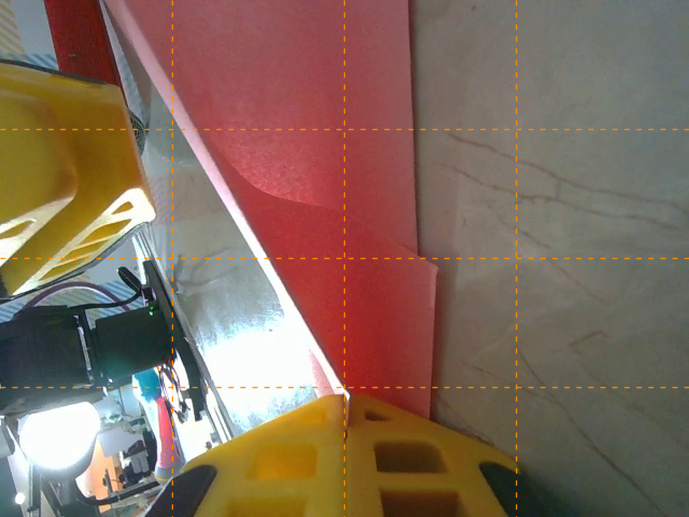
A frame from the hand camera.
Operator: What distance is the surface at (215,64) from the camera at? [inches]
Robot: Approx. 3 inches.
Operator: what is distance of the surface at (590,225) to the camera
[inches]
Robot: Approx. 2 inches.
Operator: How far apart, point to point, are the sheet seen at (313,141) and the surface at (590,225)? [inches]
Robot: Approx. 2 inches.
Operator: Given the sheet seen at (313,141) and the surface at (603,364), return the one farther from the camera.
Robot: The sheet seen at (313,141).
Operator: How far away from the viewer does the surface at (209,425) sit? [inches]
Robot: Approx. 15 inches.
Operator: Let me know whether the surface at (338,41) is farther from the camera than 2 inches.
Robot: Yes.
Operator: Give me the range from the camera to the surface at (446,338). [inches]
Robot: Approx. 3 inches.
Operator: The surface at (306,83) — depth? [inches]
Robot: Approx. 3 inches.
